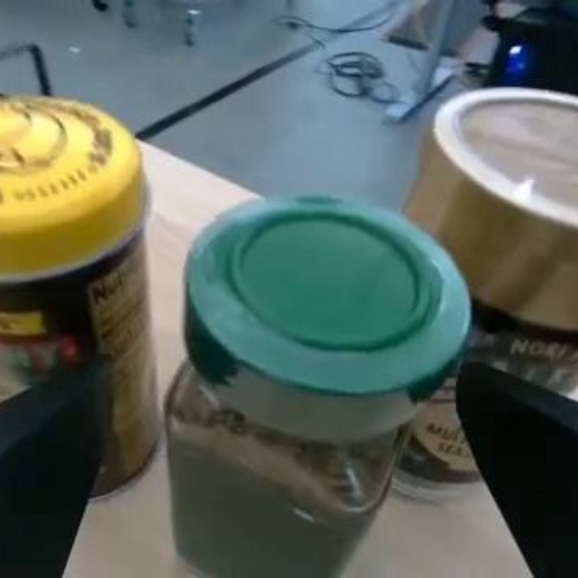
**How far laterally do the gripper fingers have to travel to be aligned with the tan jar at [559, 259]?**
Right 1.9 in.

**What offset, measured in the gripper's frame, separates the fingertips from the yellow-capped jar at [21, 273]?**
Left 2.0 in / up 1.0 in / back 0.3 in.

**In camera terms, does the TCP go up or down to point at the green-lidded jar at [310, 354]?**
Up.

